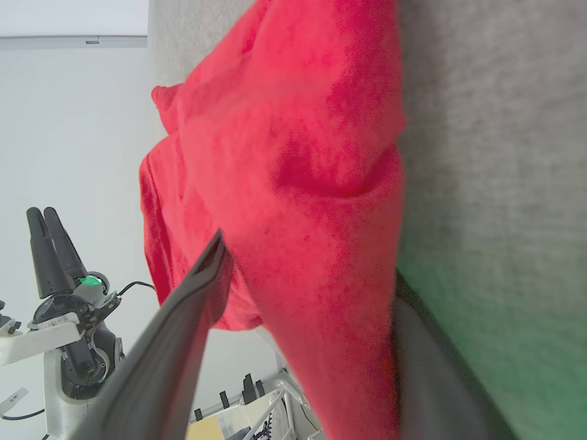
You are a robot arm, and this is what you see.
viewer distance to point (x=112, y=83) - 30.5 inches.
point (x=27, y=74) range from camera - 27.0 inches.
point (x=101, y=363) z distance from camera - 11.0 inches.
point (x=55, y=117) or point (x=413, y=197) farther away - Point (x=55, y=117).
farther from viewpoint point (x=562, y=146) vs point (x=98, y=164) - Point (x=98, y=164).
est. distance point (x=27, y=74) to point (x=55, y=117) - 4.5 inches.
